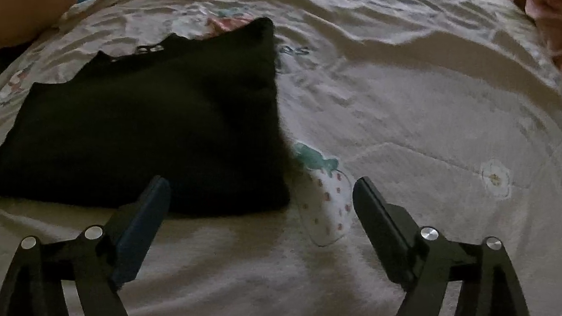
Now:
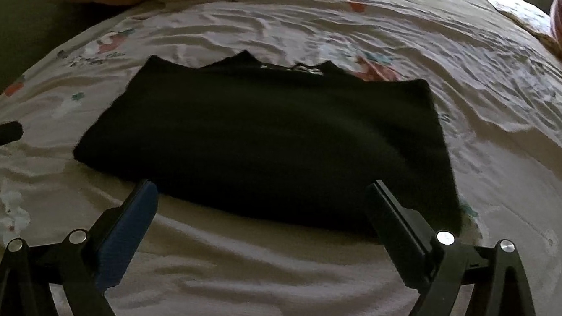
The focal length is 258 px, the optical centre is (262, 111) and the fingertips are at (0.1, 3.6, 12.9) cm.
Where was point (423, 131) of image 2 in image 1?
[241, 73]
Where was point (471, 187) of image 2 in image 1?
[330, 127]
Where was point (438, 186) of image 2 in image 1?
[265, 136]
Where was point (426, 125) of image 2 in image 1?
[248, 65]
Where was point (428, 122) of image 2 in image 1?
[251, 61]
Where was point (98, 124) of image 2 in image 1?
out of view
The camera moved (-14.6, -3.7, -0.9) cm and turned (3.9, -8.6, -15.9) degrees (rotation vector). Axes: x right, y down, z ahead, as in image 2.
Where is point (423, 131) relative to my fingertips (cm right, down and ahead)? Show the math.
In image 1: (241, 73)
Lens distortion: too large to triangulate
Depth by eye ~ 24.4 cm
Right of the camera ~ 17.8 cm
Down from the camera ~ 2.3 cm
From the fingertips = (right, down, depth) - fingertips = (17.8, 2.3, 24.4) - (0.1, 3.6, 12.9) = (17.7, -1.3, 11.5) cm
If I closed now, would that point be between the fingertips? no
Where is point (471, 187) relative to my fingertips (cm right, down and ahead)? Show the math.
In image 1: (330, 127)
Lens distortion: too large to triangulate
Depth by eye ~ 19.8 cm
Right of the camera ~ 22.3 cm
Down from the camera ~ 8.2 cm
From the fingertips = (right, down, depth) - fingertips = (22.3, 8.2, 19.8) - (0.1, 3.6, 12.9) = (22.2, 4.6, 6.9) cm
If I closed now, would that point be between the fingertips? no
